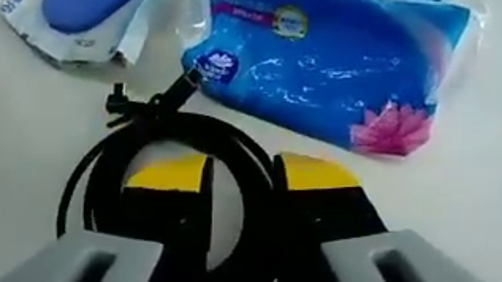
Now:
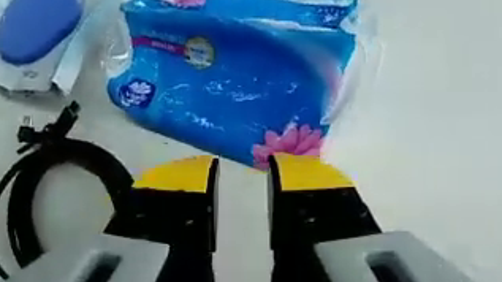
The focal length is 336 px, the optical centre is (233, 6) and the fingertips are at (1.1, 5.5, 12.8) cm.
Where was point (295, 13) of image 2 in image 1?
out of view
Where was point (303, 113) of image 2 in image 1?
[403, 92]
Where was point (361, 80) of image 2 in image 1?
[468, 59]
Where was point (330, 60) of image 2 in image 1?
[437, 36]
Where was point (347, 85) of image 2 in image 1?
[458, 63]
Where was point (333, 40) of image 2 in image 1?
[442, 14]
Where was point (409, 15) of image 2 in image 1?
out of view
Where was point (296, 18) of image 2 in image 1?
out of view
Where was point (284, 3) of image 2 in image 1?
out of view
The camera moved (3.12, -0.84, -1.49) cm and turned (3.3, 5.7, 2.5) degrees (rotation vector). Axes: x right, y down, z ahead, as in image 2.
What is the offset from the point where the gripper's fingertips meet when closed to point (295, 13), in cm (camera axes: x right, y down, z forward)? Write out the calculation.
Match in image 1: out of view, so can't triangulate
Depth by eye ~ 18.7 cm
Right of the camera = (x - centre x) * depth / focal length = (295 - 233) * 18.7 / 336 = 3.5 cm
Down from the camera = (y - centre y) * depth / focal length = (13 - 6) * 18.7 / 336 = 0.4 cm
Offset = (right, down, depth) - fingertips = (3.5, 0.4, 18.7) - (1.1, 5.5, 12.8) = (2.4, -5.1, 5.9) cm
Between the fingers? no
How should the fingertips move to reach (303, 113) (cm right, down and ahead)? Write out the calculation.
Match in image 1: (403, 92)
Lens distortion: too large to triangulate
Depth by eye ~ 15.0 cm
Right of the camera ~ 3.3 cm
Down from the camera ~ 5.0 cm
Offset = (right, down, depth) - fingertips = (3.3, 5.0, 15.0) - (1.1, 5.5, 12.8) = (2.2, -0.5, 2.2) cm
Between the fingers? no
